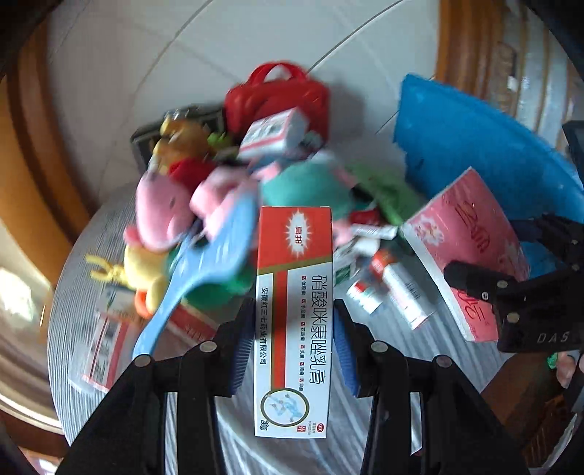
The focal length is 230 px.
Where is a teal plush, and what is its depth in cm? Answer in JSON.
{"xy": [307, 183], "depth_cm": 23.4}
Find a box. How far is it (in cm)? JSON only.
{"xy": [292, 344], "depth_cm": 10.1}
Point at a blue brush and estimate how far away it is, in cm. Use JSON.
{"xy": [214, 262], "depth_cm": 21.0}
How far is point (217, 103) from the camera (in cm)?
56.8
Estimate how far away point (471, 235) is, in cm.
11.5
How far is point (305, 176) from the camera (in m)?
0.24
